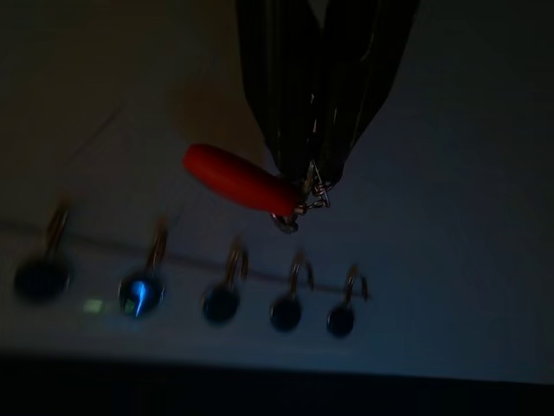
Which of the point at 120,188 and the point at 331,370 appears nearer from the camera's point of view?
the point at 120,188

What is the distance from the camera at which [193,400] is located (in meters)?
0.171

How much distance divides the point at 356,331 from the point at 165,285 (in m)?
0.118

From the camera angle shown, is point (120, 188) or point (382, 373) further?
point (382, 373)

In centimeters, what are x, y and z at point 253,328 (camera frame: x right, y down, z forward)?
(-1.3, 6.0, 18.0)

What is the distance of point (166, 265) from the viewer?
6.22 inches

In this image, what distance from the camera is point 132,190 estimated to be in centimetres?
14.7

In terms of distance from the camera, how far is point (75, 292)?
14.4 centimetres

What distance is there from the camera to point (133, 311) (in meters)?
0.153

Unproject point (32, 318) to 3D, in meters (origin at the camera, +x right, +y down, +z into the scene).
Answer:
(-0.101, 0.042, 0.139)

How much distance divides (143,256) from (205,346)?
2.18 inches

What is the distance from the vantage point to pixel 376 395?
22.1cm

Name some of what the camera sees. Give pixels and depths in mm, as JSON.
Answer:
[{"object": "fob", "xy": [238, 179], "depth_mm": 112}, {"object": "hooks", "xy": [222, 292], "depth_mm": 168}]

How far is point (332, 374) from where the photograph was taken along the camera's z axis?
205 mm

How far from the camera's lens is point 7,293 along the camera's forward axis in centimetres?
13.4

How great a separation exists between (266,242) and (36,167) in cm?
10.4

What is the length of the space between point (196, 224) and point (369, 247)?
103mm

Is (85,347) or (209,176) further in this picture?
(85,347)
